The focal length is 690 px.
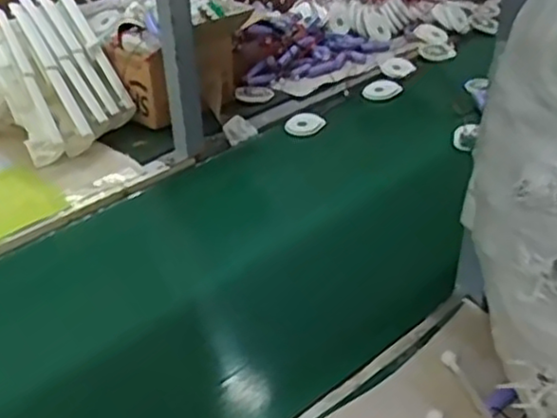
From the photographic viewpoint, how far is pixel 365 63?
1145mm

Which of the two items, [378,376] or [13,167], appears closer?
[378,376]

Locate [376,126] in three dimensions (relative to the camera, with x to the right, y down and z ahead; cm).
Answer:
(14.7, -12.4, 108.4)

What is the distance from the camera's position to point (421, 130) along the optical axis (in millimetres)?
1075

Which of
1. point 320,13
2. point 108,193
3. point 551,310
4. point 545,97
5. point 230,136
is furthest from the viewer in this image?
point 320,13

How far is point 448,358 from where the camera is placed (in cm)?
58.6

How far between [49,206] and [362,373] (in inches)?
17.73

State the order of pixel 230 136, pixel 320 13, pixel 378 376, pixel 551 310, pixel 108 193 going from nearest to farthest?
pixel 551 310
pixel 378 376
pixel 108 193
pixel 230 136
pixel 320 13

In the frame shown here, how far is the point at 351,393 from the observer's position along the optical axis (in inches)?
22.43

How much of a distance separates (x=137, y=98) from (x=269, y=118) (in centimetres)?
19.4

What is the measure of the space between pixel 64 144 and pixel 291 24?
1.475ft

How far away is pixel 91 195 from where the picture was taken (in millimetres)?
840

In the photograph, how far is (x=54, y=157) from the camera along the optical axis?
90.0 cm

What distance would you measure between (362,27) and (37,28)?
564 mm

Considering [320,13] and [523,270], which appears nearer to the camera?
[523,270]

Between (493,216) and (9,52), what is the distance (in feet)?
2.334

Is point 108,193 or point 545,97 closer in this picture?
point 545,97

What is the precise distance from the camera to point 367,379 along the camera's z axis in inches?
22.91

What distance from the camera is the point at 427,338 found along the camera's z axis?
62.1cm

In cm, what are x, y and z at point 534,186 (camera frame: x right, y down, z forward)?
(12.9, -1.1, 36.2)

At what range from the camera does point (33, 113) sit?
2.948 feet

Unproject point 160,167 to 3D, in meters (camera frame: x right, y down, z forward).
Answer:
(-0.153, -0.054, 0.896)

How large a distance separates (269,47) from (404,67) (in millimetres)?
218
